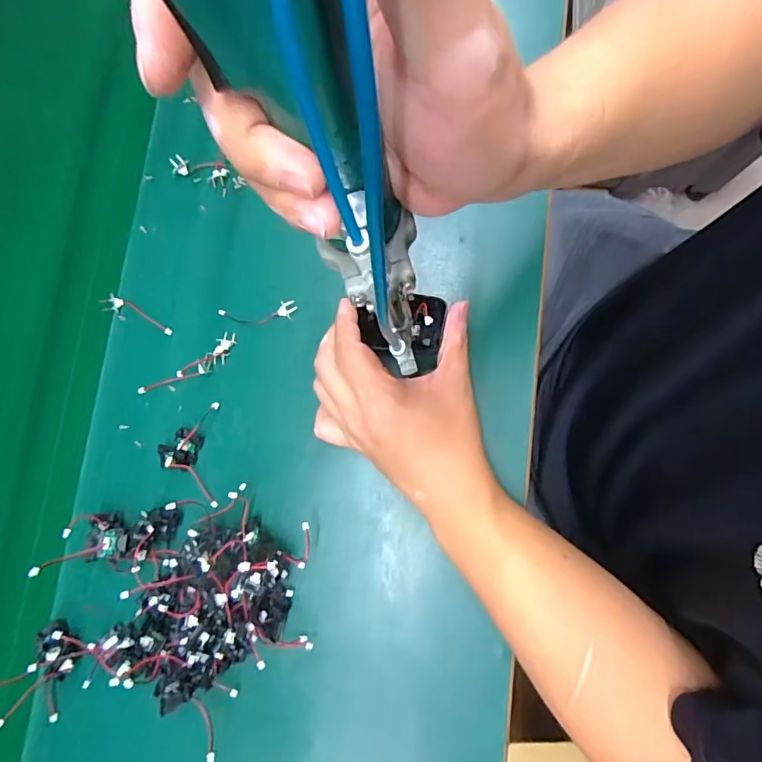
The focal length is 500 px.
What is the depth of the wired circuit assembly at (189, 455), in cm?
39.2
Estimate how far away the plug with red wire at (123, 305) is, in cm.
41.8
